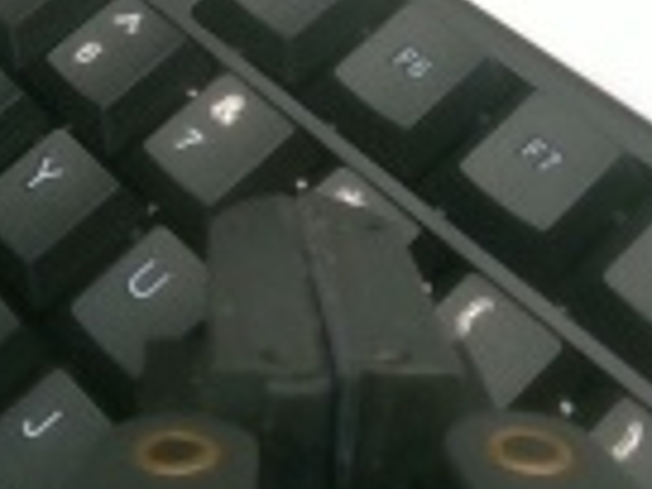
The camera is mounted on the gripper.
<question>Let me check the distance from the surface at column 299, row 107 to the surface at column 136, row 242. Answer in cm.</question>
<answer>Approximately 2.5 cm.</answer>
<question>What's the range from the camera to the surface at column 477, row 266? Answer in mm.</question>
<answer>Approximately 113 mm.</answer>
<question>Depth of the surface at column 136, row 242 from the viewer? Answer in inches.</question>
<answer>Approximately 4.6 in.</answer>
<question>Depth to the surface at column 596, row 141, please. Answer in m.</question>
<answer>Approximately 0.117 m.</answer>
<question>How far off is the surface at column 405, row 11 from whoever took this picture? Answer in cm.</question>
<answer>Approximately 12.6 cm.</answer>
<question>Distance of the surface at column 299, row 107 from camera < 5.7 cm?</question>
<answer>No.</answer>
